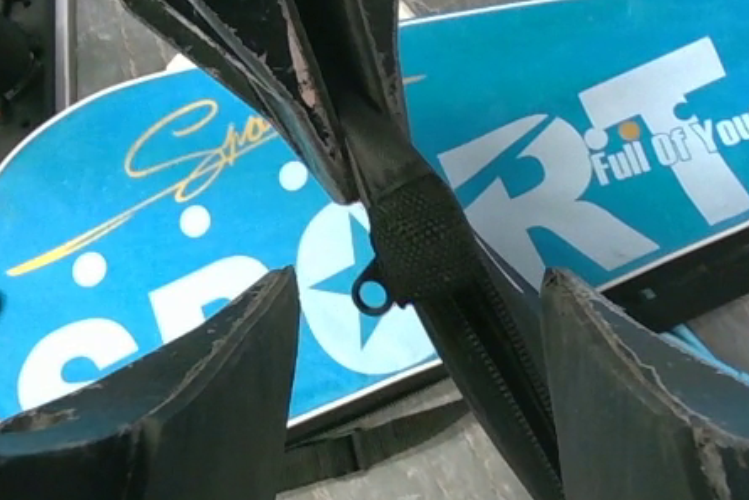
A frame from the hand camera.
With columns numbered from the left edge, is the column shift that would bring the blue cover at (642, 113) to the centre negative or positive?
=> negative
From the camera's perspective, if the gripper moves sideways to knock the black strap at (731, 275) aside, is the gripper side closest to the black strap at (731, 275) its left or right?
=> right
